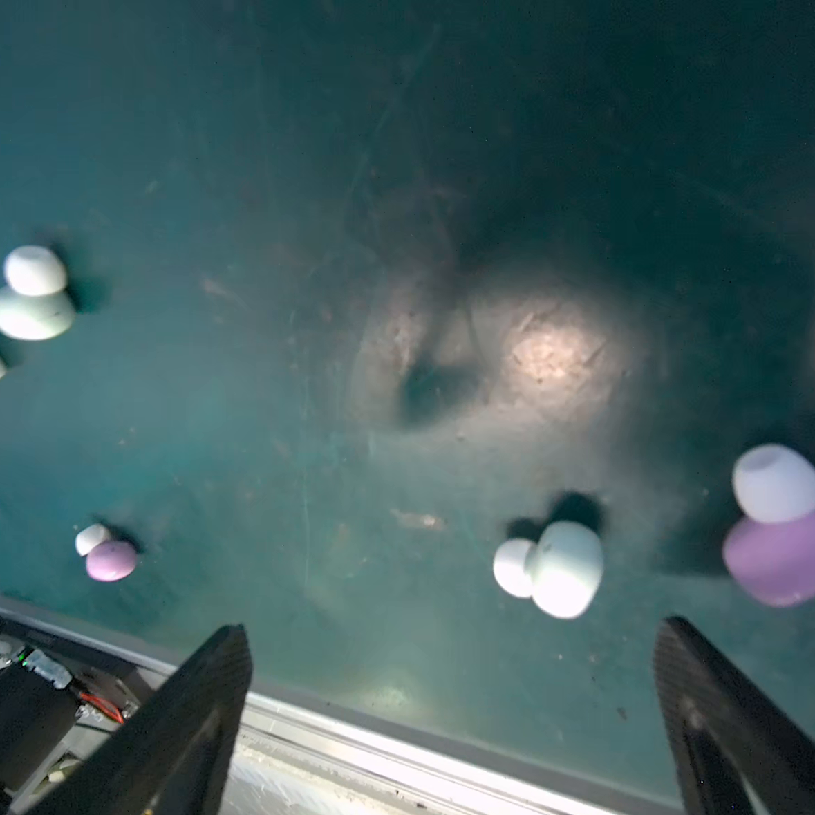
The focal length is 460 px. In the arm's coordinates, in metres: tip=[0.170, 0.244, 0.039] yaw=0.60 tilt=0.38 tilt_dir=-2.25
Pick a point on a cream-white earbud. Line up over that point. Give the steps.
Cream-white earbud: pixel (551, 567)
Going straight down, the gripper lands at: (481, 532)
Gap right in the picture ≈ 0.018 m
Gap up in the picture ≈ 0.010 m, after correcting for the viewing angle (in raw pixels, the point is below the landing spot)
Picture right, in the arm's axes = (cos(yaw), sin(yaw)) = (cos(0.60), sin(0.60)) = (0.825, 0.565)
Picture up, in the arm's axes = (-sin(yaw), cos(yaw)) = (-0.565, 0.825)
Move = gap right * picture right + gap up * picture up = 0.018 * (0.825, 0.565) + 0.010 * (-0.565, 0.825) = (0.009, 0.018) m
Goal = tip + move = (0.170, 0.244) + (0.009, 0.018) = (0.179, 0.262) m
Length of the move = sqrt(0.009^2 + 0.018^2) = 0.02012 m
Already lined up (within 0.02 m)? 0.02012 >= 0.02, so no
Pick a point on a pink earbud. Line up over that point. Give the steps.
Pink earbud: pixel (788, 538)
Going straight down, the gripper lands at: (481, 532)
Gap right in the picture ≈ 0.053 m
Gap up in the picture ≈ 0.034 m
Picture right, in the arm's axes = (cos(yaw), sin(yaw)) = (cos(0.60), sin(0.60)) = (0.825, 0.565)
Picture up, in the arm's axes = (-sin(yaw), cos(yaw)) = (-0.565, 0.825)
Move = gap right * picture right + gap up * picture up = 0.053 * (0.825, 0.565) + 0.034 * (-0.565, 0.825) = (0.025, 0.058) m
Goal = tip + move = (0.170, 0.244) + (0.025, 0.058) = (0.195, 0.302) m
Length of the move = sqrt(0.025^2 + 0.058^2) = 0.063 m
Already lined up (within 0.02 m)? 0.063 >= 0.02, so no
